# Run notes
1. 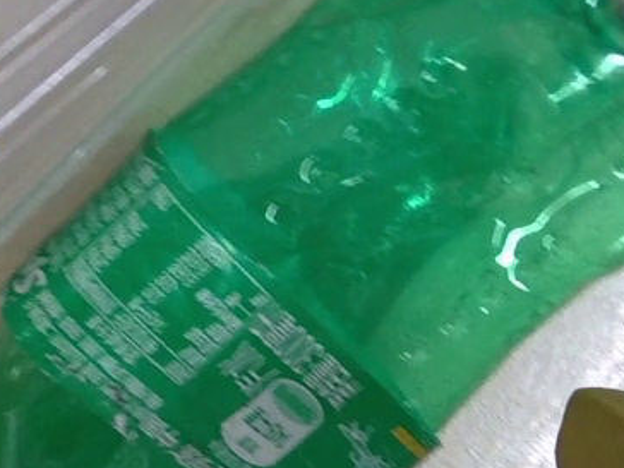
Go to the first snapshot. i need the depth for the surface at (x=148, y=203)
87 millimetres

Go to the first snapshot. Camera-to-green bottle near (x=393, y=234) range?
95 millimetres

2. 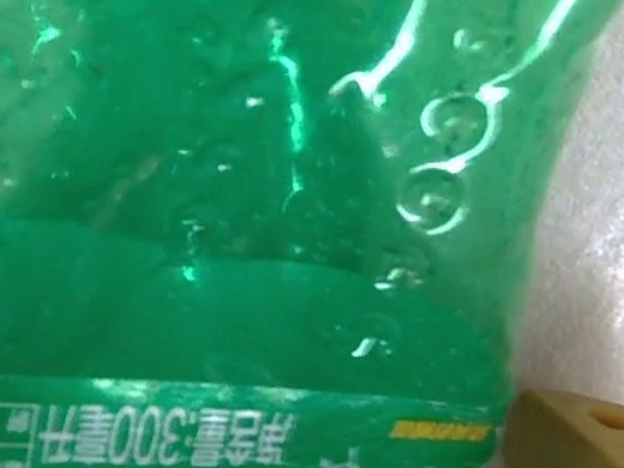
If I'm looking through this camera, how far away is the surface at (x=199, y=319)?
63 millimetres

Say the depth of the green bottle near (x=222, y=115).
68 millimetres

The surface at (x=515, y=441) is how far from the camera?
96 millimetres

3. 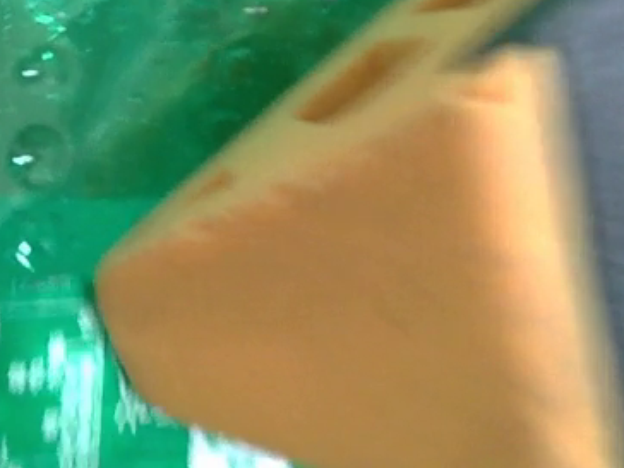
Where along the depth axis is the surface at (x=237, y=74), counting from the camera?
69 millimetres

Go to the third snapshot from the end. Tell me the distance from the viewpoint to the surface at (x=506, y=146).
94 millimetres

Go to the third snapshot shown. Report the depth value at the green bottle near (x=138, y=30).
67 millimetres

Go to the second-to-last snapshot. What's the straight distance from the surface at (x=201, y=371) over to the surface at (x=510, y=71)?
53 millimetres

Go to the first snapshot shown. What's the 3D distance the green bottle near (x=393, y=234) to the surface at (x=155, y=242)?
33 millimetres

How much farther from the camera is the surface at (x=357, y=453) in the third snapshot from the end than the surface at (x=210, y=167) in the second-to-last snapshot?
32 millimetres

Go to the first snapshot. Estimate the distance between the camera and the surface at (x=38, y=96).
123 millimetres

